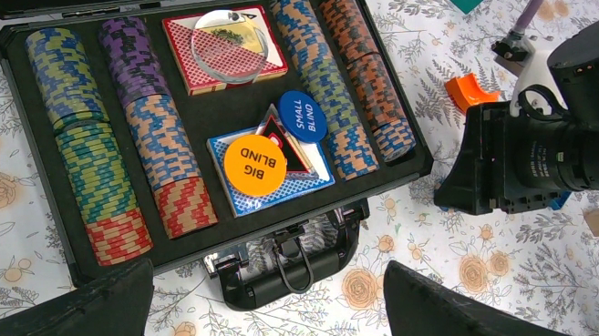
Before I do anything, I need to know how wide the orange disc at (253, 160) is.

0.047 metres.

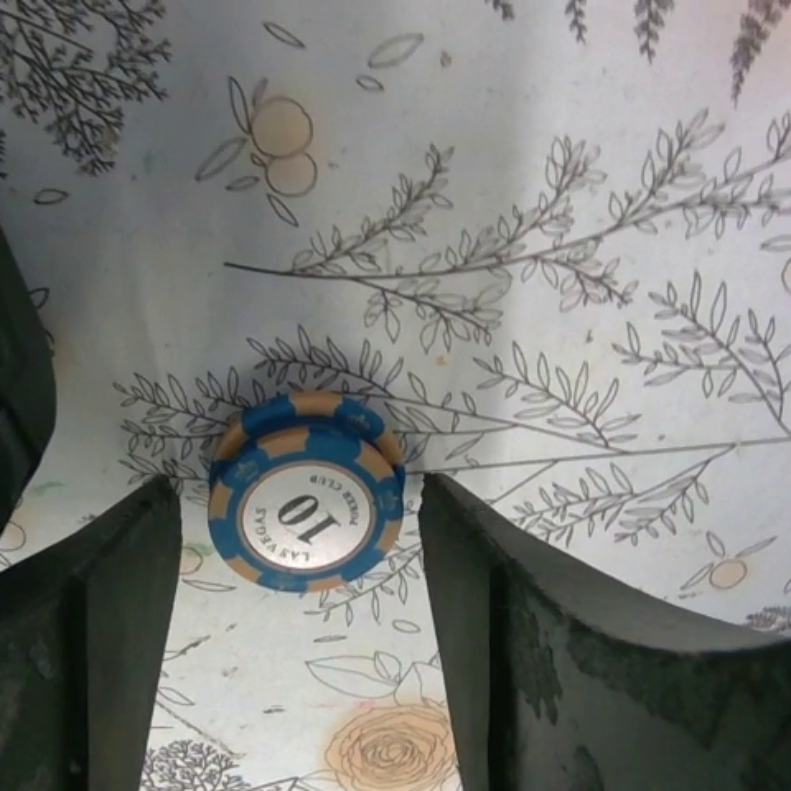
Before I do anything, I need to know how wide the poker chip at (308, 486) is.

0.038 metres.

